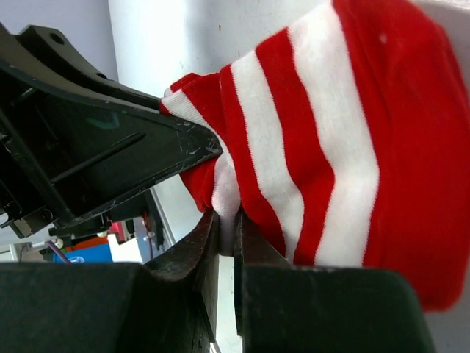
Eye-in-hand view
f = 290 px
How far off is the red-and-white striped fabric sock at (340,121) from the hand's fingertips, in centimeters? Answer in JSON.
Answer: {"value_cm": 8.1}
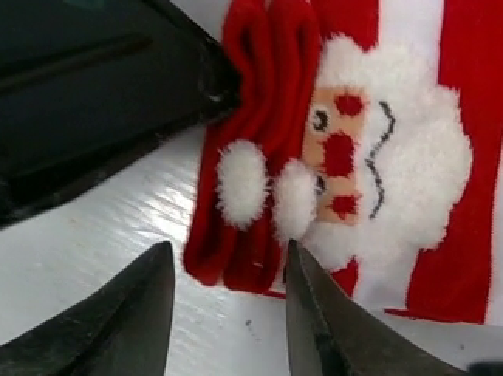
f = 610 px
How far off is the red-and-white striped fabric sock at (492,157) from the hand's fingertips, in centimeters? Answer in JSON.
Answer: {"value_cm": 7.2}
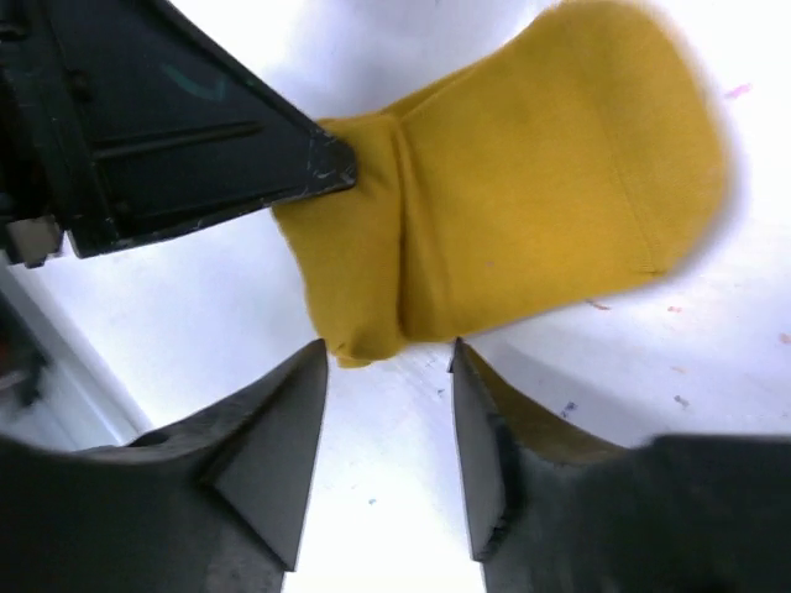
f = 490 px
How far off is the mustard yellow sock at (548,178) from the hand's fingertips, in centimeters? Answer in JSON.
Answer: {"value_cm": 7.3}
